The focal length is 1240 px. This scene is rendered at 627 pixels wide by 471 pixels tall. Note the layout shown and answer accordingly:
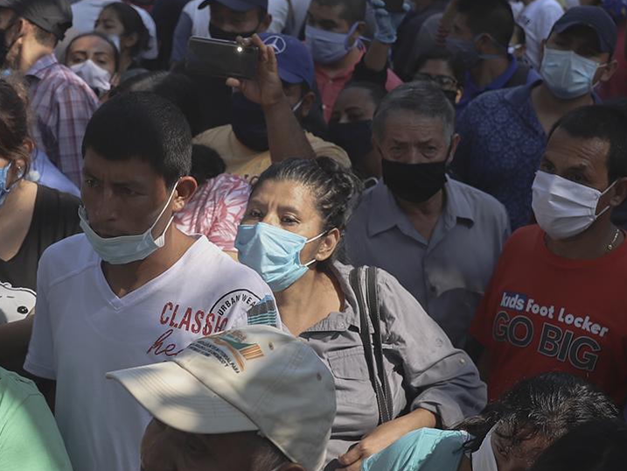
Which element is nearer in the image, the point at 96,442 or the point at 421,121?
the point at 96,442

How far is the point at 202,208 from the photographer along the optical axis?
404cm

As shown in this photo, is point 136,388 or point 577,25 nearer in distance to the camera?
point 136,388

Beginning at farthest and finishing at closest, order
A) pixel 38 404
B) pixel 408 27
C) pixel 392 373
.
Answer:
pixel 408 27
pixel 392 373
pixel 38 404

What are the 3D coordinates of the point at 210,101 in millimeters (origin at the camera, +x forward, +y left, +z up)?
(5983, 500, 645)

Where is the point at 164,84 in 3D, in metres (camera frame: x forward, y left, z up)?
(4.88, 0.59, 0.60)

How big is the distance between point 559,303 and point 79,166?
2.29m

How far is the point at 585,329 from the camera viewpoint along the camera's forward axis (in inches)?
149

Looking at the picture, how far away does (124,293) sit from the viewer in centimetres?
314

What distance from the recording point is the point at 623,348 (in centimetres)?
374

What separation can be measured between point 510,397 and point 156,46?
5220 mm

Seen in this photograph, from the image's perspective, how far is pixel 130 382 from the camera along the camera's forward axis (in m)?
2.19

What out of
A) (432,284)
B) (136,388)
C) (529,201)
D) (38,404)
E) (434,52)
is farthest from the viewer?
(434,52)

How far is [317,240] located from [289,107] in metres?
1.12

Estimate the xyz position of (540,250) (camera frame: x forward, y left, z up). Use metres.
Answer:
(4.04, -0.71, -0.05)

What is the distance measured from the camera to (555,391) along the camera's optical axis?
275 cm

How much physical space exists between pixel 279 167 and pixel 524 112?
192 cm

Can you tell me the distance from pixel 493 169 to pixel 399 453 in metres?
2.46

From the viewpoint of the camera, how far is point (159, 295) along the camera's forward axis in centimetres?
309

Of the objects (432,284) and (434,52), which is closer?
(432,284)

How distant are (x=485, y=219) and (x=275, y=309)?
147cm

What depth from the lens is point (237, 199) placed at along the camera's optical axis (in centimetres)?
407

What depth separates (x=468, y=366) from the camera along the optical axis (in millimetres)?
3613
